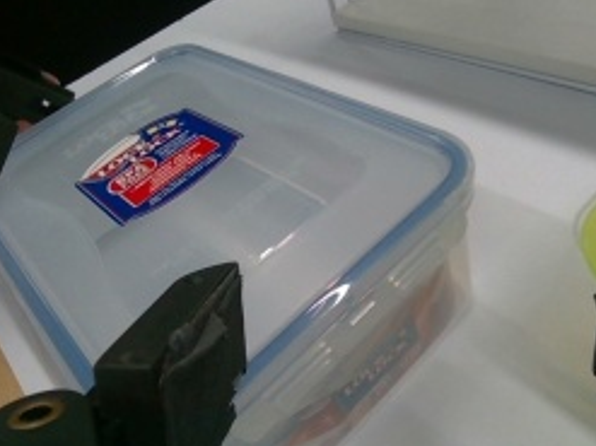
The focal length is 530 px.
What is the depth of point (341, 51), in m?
0.359
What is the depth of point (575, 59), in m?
0.263
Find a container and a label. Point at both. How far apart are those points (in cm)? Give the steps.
Container: pixel (208, 165), depth ≈ 17.9 cm
Label: pixel (167, 155), depth ≈ 18.8 cm
Difference in the image plane ≈ 1.8 cm
Depth difference = 18.8 - 17.9 = 0.9 cm
Total distance = sqrt(difference in the image plane^2 + depth difference^2) = sqrt(1.8^2 + 0.9^2) = 2.0 cm
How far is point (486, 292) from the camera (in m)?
0.205
